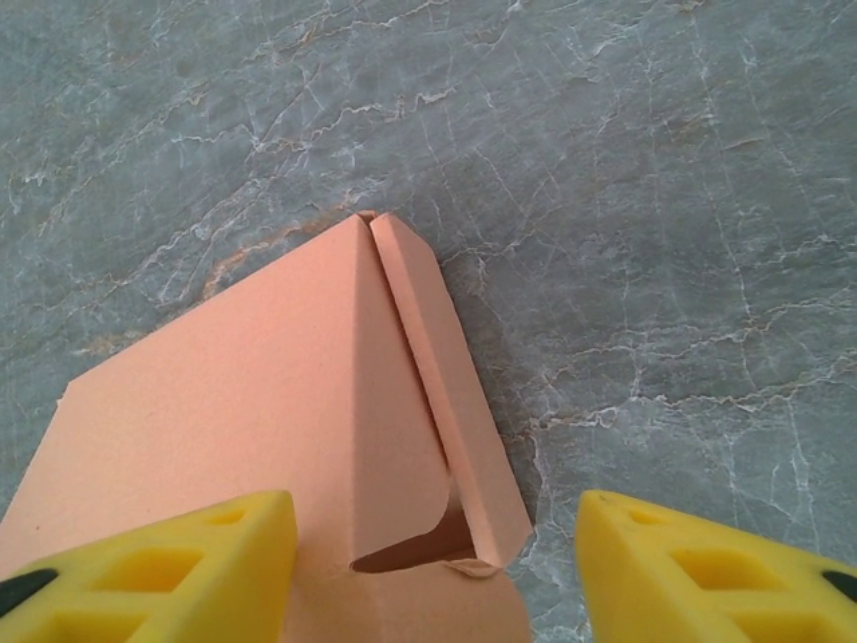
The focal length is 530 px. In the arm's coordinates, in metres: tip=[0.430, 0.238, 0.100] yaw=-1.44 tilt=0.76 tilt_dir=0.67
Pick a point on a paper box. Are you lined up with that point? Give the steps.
Paper box: pixel (323, 382)
Where the gripper would land if it went straight down: (546, 469)
Error right in the picture ≈ -0.035 m
Error up in the picture ≈ 0.025 m
Picture right, in the arm's axes = (cos(yaw), sin(yaw)) = (cos(-1.44), sin(-1.44)) = (0.130, -0.991)
Picture up, in the arm's axes = (-sin(yaw), cos(yaw)) = (0.991, 0.130)
Move = error right · picture right + error up · picture up = -0.035 · (0.130, -0.991) + 0.025 · (0.991, 0.130) = (0.020, 0.038) m
New position = tip + move = (0.430, 0.238) + (0.020, 0.038) = (0.450, 0.276) m
Distance to move = √(0.020² + 0.038²) = 0.043 m
Lined up (within 0.02 m)? 0.043 ≥ 0.02, so no
